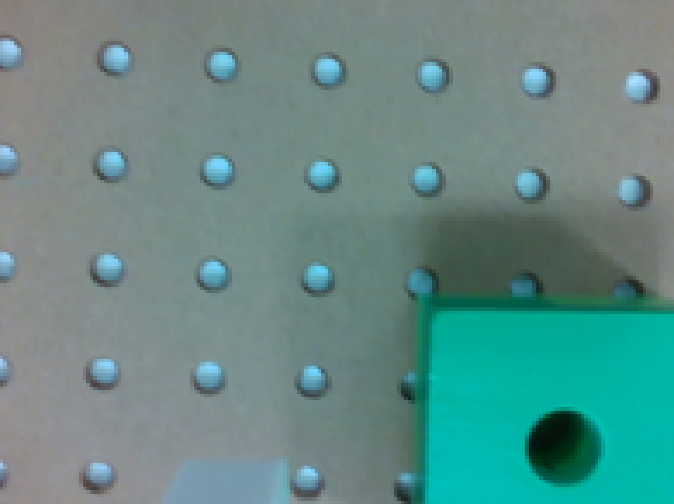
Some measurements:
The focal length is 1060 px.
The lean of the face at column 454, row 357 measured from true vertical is 89 deg.
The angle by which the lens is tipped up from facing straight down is 6 deg.
